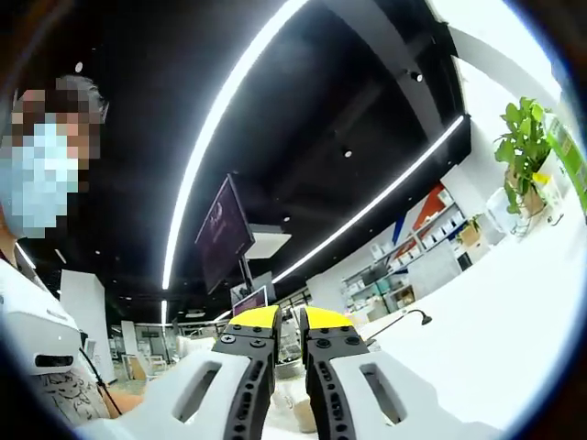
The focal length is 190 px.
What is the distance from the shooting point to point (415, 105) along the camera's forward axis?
220.9 centimetres

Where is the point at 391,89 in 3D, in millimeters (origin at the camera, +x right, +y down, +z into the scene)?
(1412, -1842, 2017)

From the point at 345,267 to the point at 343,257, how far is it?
0.343 metres

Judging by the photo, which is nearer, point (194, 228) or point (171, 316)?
point (194, 228)

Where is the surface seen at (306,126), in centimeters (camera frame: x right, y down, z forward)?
(19.6, -120.1, 229.0)

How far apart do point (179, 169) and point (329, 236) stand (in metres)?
3.330

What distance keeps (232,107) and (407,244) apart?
515.4 cm

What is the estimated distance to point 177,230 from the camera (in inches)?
95.59

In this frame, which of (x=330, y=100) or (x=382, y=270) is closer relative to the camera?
(x=330, y=100)

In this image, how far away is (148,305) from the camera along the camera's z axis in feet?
15.501

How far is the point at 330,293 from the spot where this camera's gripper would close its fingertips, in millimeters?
5936

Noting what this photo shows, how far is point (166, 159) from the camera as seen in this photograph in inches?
78.96

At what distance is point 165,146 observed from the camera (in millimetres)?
1867

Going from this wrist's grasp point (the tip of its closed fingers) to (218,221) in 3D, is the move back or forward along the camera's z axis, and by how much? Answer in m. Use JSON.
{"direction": "forward", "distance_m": 0.753}

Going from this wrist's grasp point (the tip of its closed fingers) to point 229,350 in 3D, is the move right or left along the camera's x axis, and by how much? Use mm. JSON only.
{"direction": "left", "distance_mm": 36}

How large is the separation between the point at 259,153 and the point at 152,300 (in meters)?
5.265

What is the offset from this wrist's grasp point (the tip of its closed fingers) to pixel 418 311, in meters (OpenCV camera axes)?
(0.510, 0.323, 0.473)

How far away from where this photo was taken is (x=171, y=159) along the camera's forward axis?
2025mm

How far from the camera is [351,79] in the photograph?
1.849 meters

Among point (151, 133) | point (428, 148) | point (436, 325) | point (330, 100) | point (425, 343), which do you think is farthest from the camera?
point (428, 148)

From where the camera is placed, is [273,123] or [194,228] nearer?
[273,123]

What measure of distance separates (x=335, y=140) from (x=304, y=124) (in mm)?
575

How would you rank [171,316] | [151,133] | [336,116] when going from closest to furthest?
[151,133], [336,116], [171,316]

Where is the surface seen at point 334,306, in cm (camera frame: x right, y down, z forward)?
(127.8, 262.7, 528.0)

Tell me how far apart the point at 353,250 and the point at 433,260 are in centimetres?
469.4

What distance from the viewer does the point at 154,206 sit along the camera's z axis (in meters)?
2.465

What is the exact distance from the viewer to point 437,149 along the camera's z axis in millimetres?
3227
